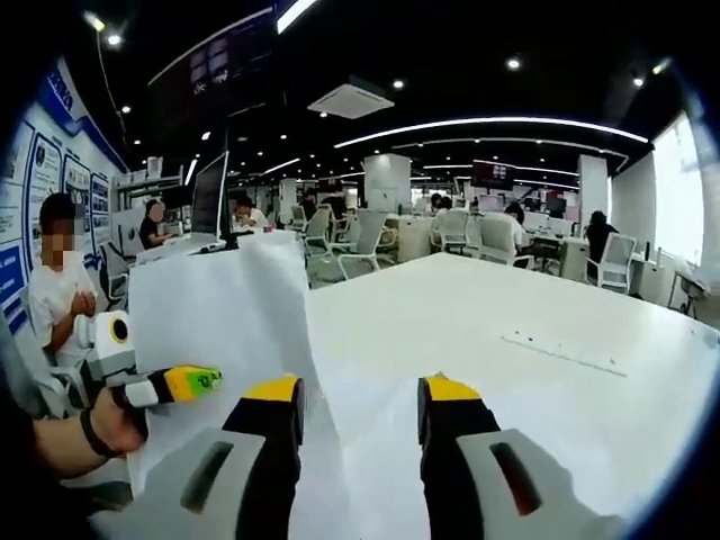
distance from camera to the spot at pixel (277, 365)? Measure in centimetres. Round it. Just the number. 17
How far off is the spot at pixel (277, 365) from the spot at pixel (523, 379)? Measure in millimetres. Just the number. 321
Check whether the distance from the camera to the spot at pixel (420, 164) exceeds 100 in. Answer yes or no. yes
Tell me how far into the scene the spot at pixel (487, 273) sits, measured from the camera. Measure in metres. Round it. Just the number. 0.73
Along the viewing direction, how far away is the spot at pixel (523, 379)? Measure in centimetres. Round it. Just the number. 25
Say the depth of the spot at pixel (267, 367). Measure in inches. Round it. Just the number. 7
